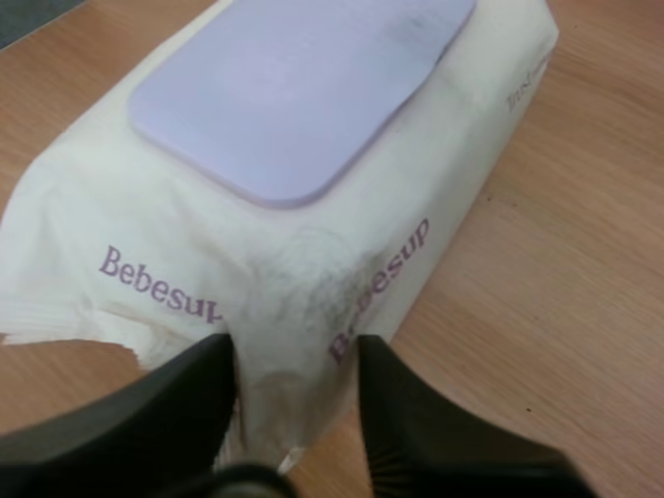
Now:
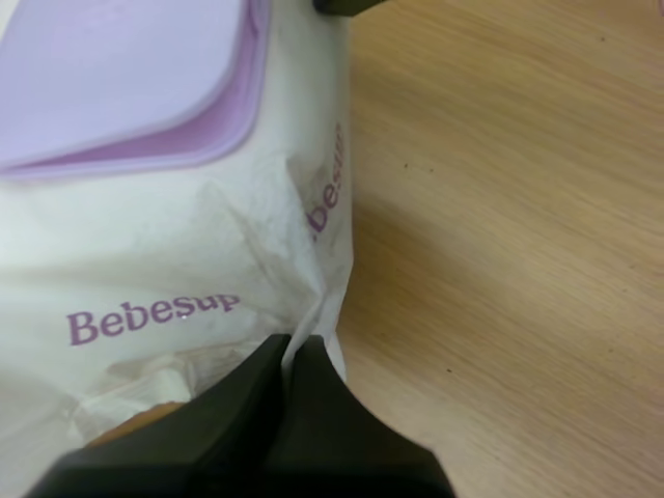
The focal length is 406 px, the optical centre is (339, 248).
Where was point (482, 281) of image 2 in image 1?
[565, 322]
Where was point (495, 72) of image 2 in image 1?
[583, 107]
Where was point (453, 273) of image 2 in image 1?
[535, 310]
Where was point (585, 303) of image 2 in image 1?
out of view
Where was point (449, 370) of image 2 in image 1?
[529, 410]
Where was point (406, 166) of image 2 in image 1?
[489, 199]
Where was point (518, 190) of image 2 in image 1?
[604, 230]
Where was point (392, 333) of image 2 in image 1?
[472, 366]
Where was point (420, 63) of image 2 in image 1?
hidden
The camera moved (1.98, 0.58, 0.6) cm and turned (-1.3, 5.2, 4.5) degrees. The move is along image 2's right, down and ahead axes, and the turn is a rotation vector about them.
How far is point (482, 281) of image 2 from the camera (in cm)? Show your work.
Match in image 1: (565, 322)
Lens distortion: small
With the camera's turn undone = (565, 322) rotated by (1.3, -5.2, -4.5) degrees = (523, 294)
Shift in x = 523 - 482 = 41 px
Pixels from centre = 523 - 339 = 184 px
Depth = (focal length * move right - pixels from centre * move ahead) / shift = (406 * 1.98 - 184 * 0.6) / 41 = (803.88 - 110.4) / 41 = 693.48 / 41 = 16.9 cm
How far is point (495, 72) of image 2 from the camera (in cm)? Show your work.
Match in image 1: (583, 107)
Lens distortion: small
With the camera's turn undone = (583, 107) rotated by (1.3, -5.2, -4.5) degrees = (526, 87)
Shift in x = 526 - 495 = 31 px
Pixels from centre = 526 - 339 = 187 px
Depth = (focal length * move right - pixels from centre * move ahead) / shift = (406 * 1.98 - 187 * 0.6) / 31 = (803.88 - 112.2) / 31 = 691.68 / 31 = 22.3 cm
